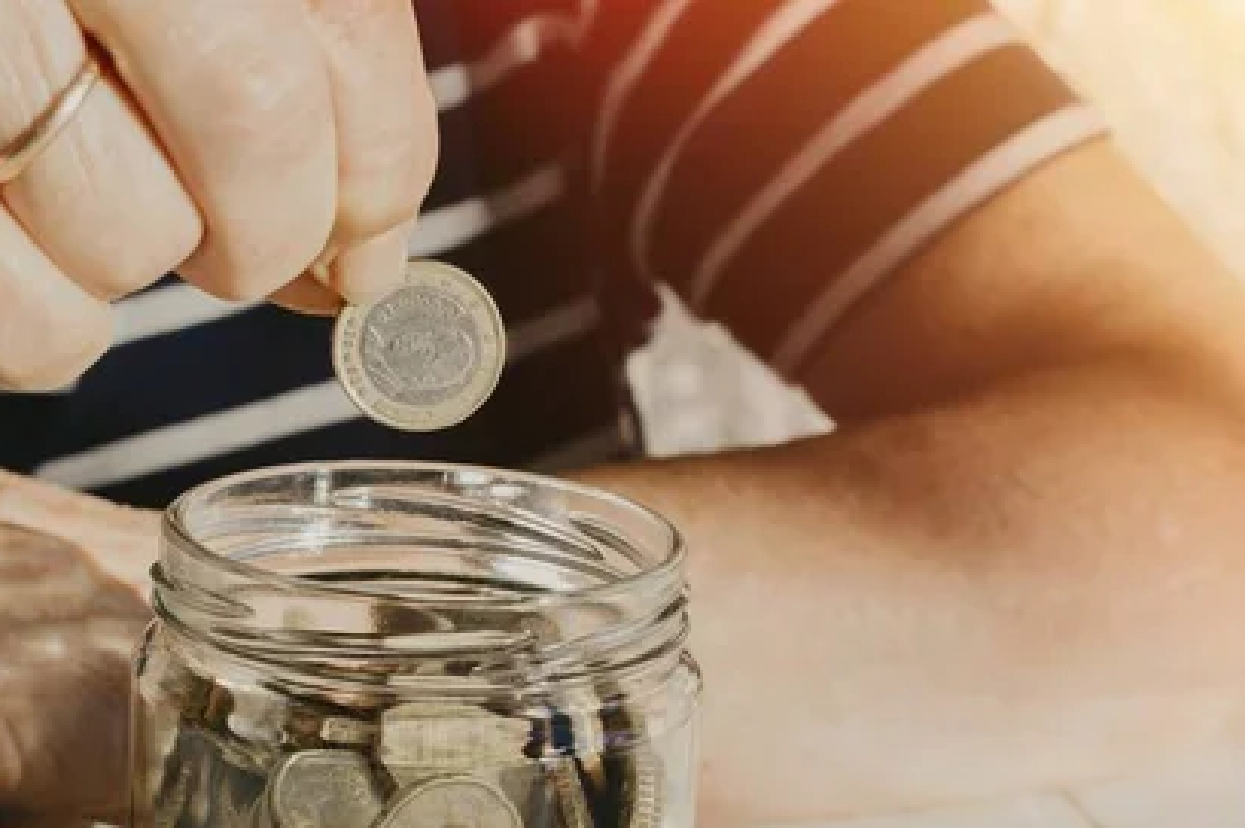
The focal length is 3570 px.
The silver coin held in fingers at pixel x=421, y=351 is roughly 22 mm across.
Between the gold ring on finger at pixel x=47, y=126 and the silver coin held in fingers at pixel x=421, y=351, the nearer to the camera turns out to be the gold ring on finger.
